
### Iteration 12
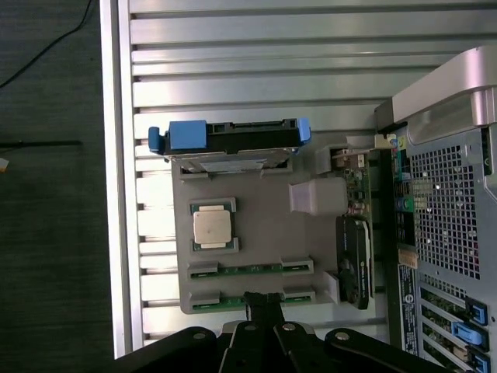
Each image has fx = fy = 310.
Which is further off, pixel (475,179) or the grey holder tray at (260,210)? grey holder tray at (260,210)
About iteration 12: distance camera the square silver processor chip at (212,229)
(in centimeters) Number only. 35.7
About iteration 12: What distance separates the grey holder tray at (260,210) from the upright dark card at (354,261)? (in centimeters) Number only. 12.1

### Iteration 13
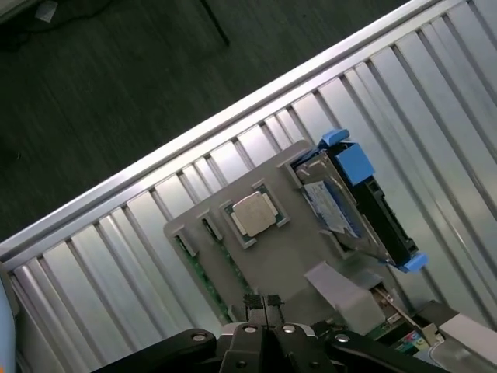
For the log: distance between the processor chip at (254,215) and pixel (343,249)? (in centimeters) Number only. 10.7

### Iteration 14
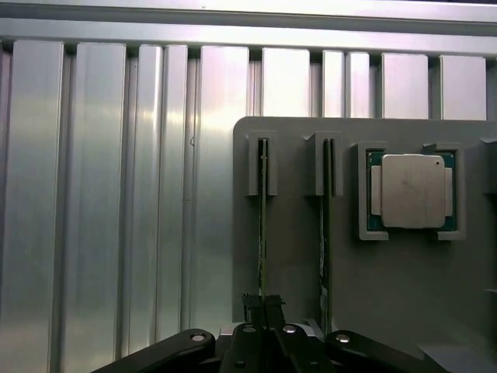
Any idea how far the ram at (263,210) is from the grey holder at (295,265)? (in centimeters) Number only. 4.3
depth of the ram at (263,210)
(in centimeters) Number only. 16.7

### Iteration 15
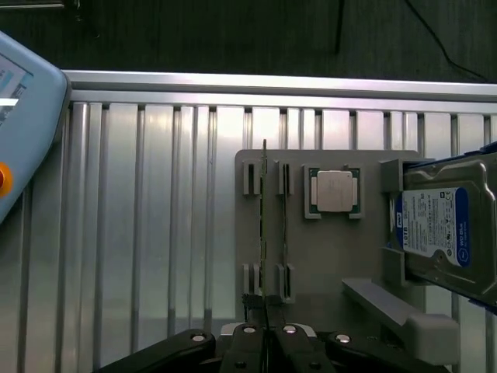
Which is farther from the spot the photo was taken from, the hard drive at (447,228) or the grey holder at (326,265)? grey holder

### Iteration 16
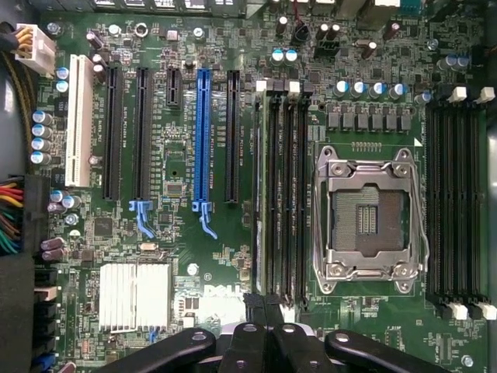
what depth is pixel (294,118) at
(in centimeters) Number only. 21.7
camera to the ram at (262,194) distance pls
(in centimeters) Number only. 19.1
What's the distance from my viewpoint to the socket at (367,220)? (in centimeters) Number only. 21.6
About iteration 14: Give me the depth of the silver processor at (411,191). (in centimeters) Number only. 17.7
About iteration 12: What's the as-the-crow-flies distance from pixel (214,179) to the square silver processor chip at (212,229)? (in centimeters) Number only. 6.0
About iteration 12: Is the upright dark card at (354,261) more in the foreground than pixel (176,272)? yes
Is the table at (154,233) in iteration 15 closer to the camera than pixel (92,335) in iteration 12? yes
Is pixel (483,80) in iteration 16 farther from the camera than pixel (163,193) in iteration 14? yes
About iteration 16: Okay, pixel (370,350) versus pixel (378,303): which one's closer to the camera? pixel (370,350)
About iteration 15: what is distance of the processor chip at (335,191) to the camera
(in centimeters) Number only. 32.2
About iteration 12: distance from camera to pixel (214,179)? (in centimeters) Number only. 37.2
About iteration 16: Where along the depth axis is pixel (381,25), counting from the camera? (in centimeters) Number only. 21.6
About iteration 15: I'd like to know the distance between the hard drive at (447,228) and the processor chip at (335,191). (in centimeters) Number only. 10.9
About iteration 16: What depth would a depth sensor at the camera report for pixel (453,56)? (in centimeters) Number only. 21.8
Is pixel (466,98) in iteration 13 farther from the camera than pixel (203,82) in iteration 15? yes
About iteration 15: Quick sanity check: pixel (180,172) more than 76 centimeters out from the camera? no
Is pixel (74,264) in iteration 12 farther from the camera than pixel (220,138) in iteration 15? yes
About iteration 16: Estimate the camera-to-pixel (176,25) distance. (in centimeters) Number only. 21.8
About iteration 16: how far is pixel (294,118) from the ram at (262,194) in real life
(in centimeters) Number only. 6.4
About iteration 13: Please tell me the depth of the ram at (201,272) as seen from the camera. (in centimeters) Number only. 35.6
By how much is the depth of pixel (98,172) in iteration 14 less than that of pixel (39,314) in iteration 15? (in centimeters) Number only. 13.3
